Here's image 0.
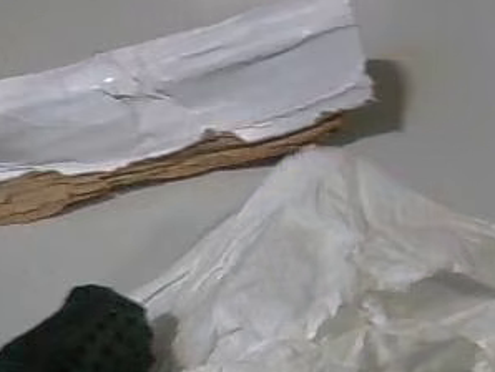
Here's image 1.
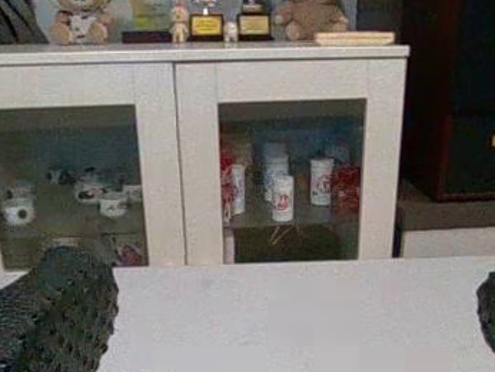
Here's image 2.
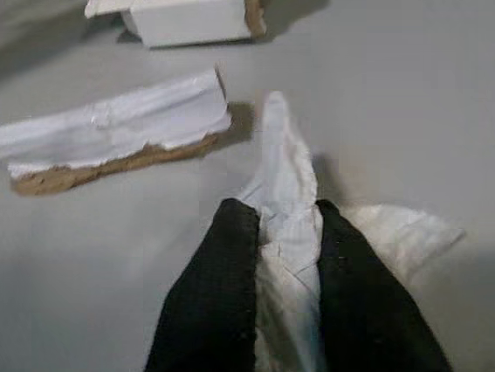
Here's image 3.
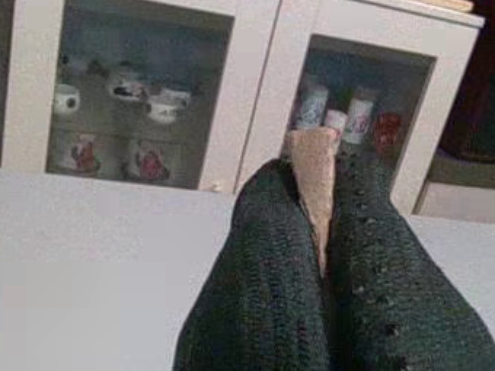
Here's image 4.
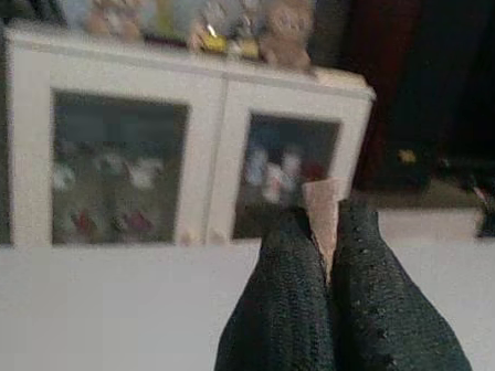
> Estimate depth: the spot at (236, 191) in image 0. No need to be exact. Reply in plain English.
It's 15cm away.
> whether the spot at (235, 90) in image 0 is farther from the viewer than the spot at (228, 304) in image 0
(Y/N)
Y
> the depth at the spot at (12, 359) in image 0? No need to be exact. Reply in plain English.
Depth: 8cm.
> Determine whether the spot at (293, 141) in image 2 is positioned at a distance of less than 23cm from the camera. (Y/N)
Y
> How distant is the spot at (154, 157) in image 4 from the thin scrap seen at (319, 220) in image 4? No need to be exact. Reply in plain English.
roughly 88cm
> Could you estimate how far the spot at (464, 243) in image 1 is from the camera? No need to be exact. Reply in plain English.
Roughly 100cm from the viewpoint.
